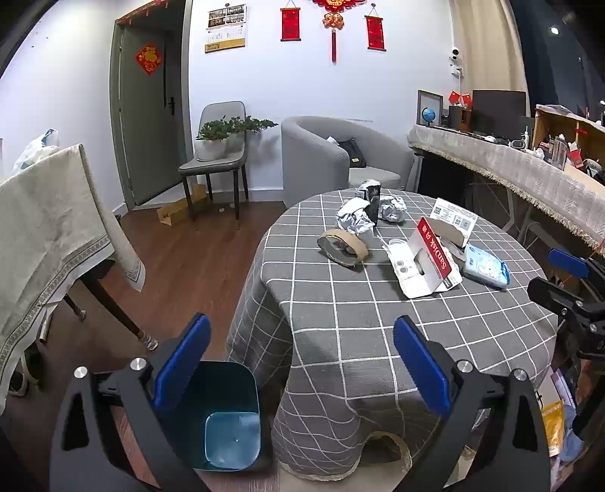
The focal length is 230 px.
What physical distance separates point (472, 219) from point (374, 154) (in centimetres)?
128.0

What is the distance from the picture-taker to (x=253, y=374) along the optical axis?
14.80 inches

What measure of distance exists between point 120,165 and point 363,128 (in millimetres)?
2168

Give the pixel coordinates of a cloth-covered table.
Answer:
[49, 235]

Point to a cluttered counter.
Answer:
(529, 170)

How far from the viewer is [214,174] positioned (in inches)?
66.90

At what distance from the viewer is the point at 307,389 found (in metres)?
0.19

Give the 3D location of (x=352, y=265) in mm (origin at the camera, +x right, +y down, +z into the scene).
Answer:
(58, 16, 259)

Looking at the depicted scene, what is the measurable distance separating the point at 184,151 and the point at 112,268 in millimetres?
1932

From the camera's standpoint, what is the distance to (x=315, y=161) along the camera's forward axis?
1.01 metres

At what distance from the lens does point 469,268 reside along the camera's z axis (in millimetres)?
235

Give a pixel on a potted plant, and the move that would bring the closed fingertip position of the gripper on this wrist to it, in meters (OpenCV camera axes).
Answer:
[219,151], offset (-0.510, -0.659, 1.185)

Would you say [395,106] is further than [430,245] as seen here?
Yes

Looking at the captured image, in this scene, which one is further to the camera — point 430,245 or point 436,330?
point 430,245

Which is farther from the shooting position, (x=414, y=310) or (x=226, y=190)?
(x=226, y=190)

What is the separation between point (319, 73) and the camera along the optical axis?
4.273 feet

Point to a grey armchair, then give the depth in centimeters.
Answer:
[340,159], 90.8 centimeters

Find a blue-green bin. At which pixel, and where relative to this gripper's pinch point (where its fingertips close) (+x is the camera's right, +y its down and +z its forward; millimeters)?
[223, 416], offset (-216, 432, 375)

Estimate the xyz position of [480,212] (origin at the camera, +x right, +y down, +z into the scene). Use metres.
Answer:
(1.319, -0.281, 1.315)

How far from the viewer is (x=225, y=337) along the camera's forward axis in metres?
0.77

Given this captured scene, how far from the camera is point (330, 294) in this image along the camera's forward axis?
229 mm

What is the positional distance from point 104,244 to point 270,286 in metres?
0.47

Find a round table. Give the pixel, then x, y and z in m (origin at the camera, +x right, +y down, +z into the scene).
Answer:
(378, 322), at (0.071, 0.065, 0.196)
